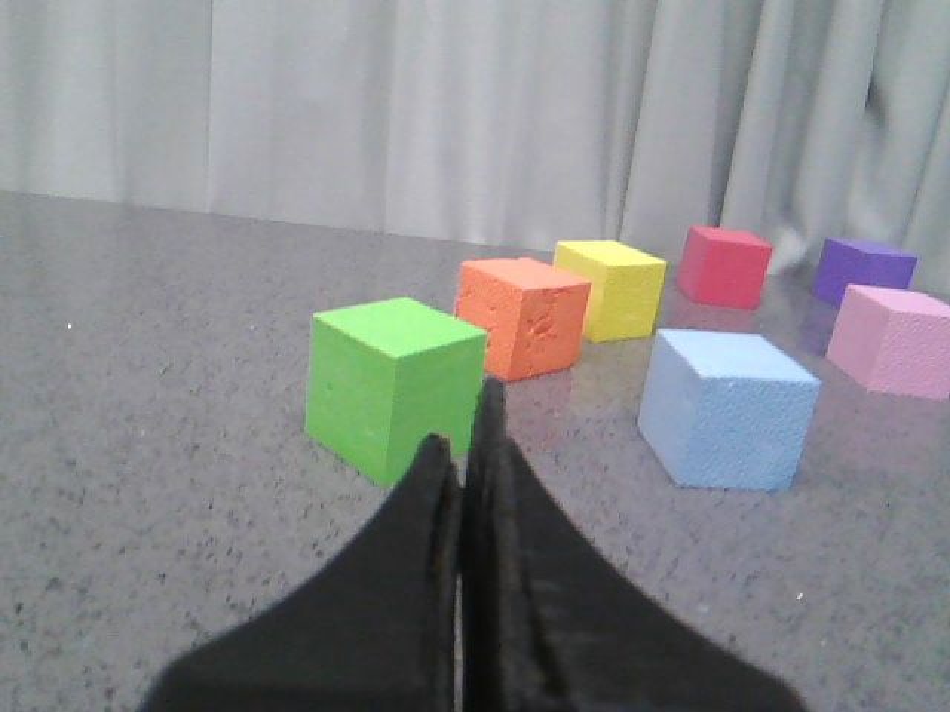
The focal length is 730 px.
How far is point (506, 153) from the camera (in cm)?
76.6
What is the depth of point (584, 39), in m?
0.728
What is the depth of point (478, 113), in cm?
75.3
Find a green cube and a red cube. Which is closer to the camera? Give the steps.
Green cube: pixel (397, 364), depth ≈ 30.5 cm
Red cube: pixel (723, 263), depth ≈ 66.4 cm
Depths: 30.5 < 66.4
Closer: green cube
